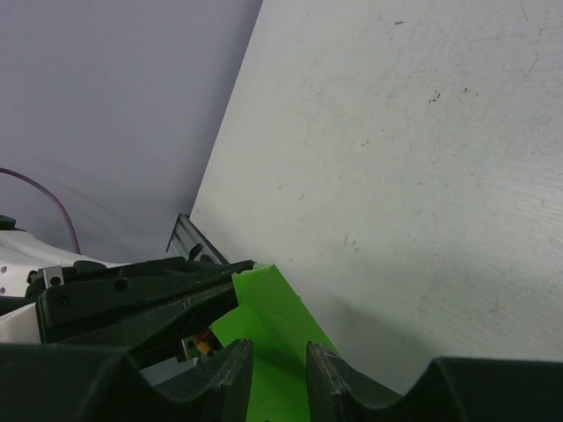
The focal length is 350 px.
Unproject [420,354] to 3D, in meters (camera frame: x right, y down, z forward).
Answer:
(0.105, 0.108, 0.256)

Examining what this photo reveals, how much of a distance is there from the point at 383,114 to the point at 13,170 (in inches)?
24.23

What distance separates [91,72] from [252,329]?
2.035 ft

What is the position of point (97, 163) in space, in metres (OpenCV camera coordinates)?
(-0.346, -0.087, 0.652)

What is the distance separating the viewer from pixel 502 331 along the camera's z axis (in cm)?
21.7

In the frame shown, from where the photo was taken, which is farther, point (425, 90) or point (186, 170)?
point (186, 170)

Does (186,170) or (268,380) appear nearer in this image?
(268,380)

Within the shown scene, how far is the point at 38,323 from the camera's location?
209mm

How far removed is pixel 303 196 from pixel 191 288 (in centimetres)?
23.2

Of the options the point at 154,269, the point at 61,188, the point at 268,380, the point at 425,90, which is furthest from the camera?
the point at 61,188

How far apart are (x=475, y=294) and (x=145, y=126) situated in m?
0.631

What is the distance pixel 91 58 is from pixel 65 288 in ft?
1.773

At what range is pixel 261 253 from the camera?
464 millimetres

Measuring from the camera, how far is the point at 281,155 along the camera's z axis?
18.83 inches

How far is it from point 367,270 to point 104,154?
558 mm

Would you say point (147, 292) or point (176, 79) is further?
point (176, 79)

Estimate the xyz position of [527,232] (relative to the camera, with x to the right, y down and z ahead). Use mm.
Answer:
(158, 15, 218)

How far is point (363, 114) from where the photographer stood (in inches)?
14.35

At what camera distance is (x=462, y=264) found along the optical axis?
0.810 ft

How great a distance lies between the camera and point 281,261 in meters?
0.423

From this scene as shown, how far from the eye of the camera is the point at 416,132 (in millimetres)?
305

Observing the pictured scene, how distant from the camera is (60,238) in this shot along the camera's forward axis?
66.4 cm

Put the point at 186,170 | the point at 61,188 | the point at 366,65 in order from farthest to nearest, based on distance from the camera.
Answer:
the point at 186,170
the point at 61,188
the point at 366,65
